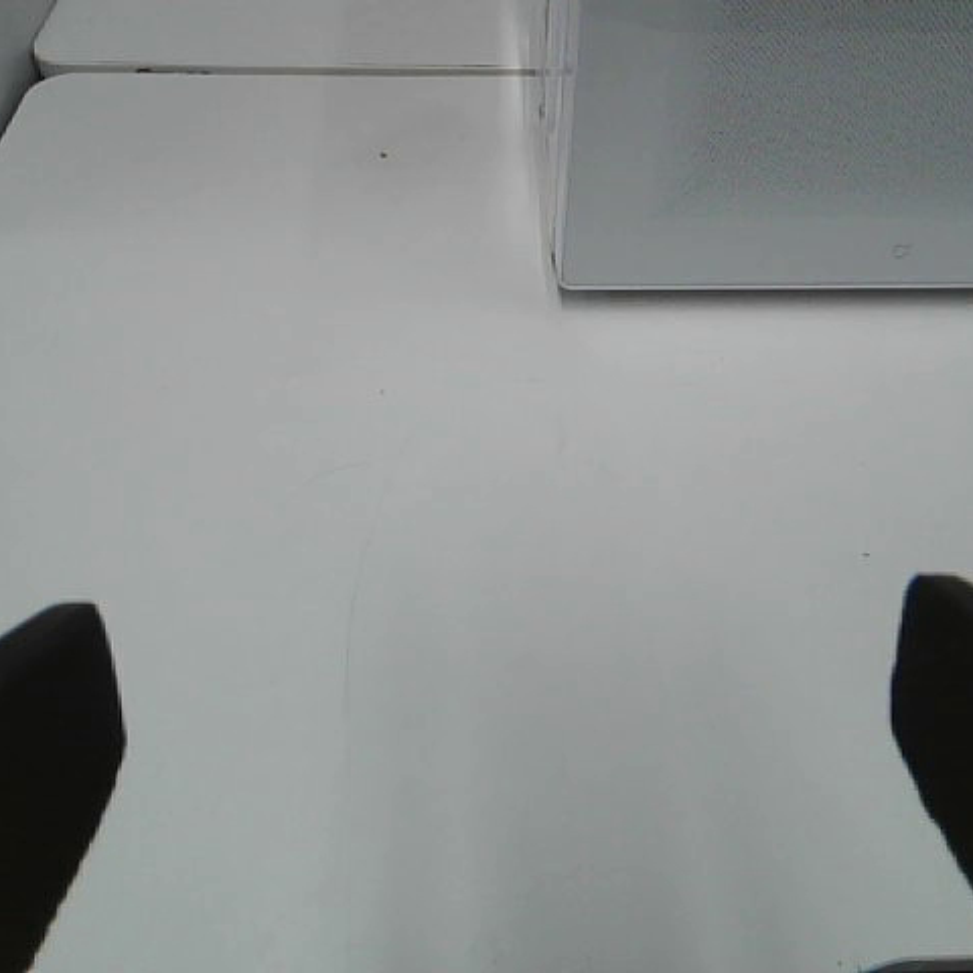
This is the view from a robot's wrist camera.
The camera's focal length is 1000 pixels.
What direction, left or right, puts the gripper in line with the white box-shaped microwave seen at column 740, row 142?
right

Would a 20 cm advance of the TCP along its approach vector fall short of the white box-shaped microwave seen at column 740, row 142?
yep

